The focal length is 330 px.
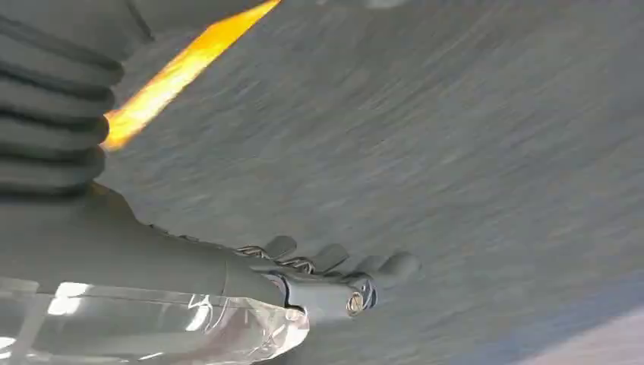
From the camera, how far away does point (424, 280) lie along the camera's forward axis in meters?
0.793

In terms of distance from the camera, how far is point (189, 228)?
31.08 inches

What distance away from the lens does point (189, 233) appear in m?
0.792

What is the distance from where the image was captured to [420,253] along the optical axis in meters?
0.778

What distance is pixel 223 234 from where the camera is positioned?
789mm
